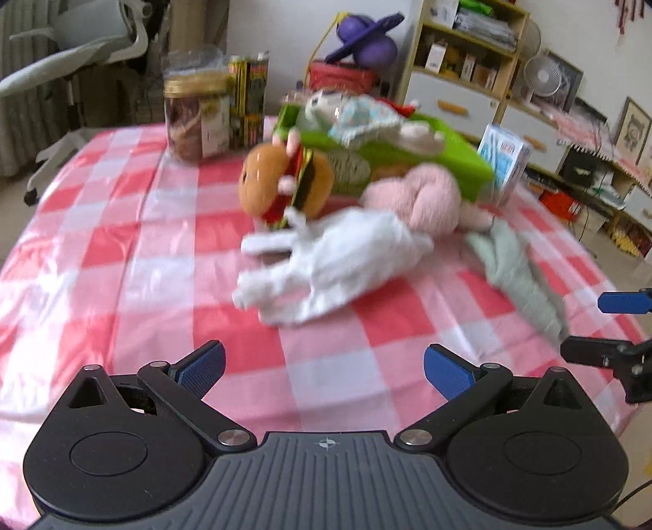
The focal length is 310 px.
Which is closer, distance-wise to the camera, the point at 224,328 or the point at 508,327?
the point at 224,328

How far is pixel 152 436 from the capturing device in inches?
2.08

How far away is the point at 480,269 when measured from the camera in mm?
264

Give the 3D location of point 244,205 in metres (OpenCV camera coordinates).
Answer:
(-0.066, -0.049, 0.242)

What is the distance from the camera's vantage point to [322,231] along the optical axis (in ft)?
0.770

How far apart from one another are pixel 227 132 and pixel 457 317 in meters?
0.334

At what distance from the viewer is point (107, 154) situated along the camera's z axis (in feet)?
1.170

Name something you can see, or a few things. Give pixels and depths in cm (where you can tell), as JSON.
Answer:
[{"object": "green bin", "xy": [394, 158], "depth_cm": 28.8}, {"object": "chair", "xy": [72, 58]}, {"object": "blue-white carton", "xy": [505, 162], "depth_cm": 34.5}, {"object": "grey-green towel", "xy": [514, 269], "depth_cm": 23.7}, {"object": "pink-and-white checked cover", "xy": [161, 244], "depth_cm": 24.0}, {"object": "jar", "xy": [195, 116], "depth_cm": 30.2}]

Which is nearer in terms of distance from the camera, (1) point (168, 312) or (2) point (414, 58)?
(1) point (168, 312)

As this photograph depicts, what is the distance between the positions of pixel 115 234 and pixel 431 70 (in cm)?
110.8

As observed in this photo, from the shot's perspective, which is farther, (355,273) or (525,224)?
(525,224)

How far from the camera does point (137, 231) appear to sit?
0.248 meters

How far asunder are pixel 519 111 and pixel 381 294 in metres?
1.165

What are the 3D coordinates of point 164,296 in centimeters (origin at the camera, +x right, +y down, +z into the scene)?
(-11.7, 2.2, 20.2)

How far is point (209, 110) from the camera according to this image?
30.5cm

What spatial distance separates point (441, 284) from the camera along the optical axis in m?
0.246

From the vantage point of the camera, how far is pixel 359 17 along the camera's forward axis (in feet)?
2.798

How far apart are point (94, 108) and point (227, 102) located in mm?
1482
